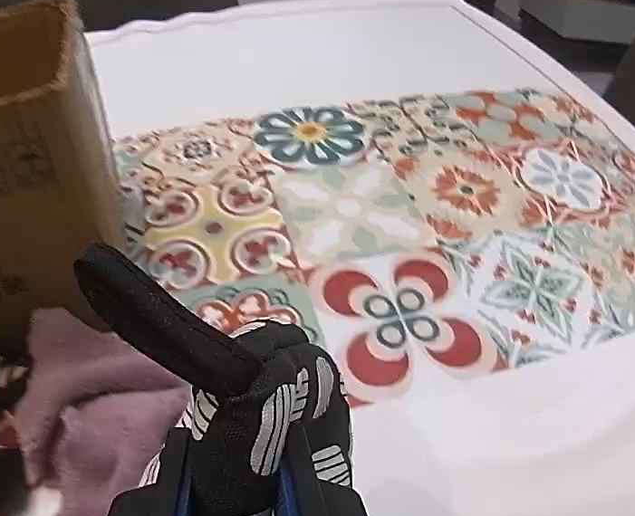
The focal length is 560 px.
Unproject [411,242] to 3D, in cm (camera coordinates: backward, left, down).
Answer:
(-35.9, -6.1, -1.1)

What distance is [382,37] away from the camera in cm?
61.4

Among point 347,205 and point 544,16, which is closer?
point 347,205

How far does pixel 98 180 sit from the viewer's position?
0.811 feet

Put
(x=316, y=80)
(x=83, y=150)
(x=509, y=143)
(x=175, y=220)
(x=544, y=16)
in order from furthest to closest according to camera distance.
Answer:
(x=544, y=16)
(x=316, y=80)
(x=509, y=143)
(x=175, y=220)
(x=83, y=150)

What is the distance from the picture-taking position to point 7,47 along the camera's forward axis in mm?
297

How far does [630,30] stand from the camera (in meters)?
2.157

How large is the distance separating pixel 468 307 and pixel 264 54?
0.383 metres

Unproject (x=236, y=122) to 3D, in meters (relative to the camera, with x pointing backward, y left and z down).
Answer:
(-0.467, 0.067, -0.117)

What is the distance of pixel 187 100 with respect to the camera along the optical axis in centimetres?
49.8

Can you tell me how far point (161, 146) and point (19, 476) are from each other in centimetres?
29.4

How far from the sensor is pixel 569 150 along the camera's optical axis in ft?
1.479

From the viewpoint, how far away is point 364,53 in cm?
57.8

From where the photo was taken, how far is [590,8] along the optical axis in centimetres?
205.4

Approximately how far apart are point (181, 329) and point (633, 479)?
10.29 inches

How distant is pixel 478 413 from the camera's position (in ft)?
0.883

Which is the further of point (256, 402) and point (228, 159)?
point (228, 159)

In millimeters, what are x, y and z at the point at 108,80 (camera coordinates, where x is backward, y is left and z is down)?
(-544, 216, -193)

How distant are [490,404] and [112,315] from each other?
0.762 feet

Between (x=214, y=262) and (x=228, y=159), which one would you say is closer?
(x=214, y=262)

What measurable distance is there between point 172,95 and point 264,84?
8.9cm

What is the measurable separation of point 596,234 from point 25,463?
0.389 meters

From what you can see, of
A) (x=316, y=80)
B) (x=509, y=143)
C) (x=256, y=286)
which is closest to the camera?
(x=256, y=286)
